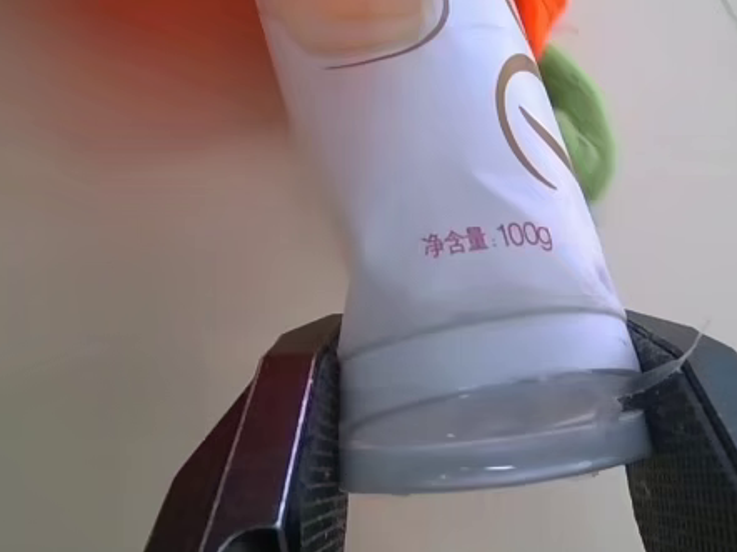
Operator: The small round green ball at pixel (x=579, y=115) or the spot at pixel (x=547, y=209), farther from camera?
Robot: The small round green ball at pixel (x=579, y=115), by depth.
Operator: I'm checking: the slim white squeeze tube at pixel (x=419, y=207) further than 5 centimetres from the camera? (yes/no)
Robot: Yes.
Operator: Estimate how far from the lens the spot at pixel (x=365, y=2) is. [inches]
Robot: About 4 inches from the camera.
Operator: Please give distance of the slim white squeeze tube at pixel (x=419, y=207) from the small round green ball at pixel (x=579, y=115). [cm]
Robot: Straight line: 11 centimetres.
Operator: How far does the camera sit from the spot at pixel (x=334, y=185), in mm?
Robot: About 94 millimetres.
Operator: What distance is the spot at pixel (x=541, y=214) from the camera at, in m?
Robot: 0.09 metres, roughly.
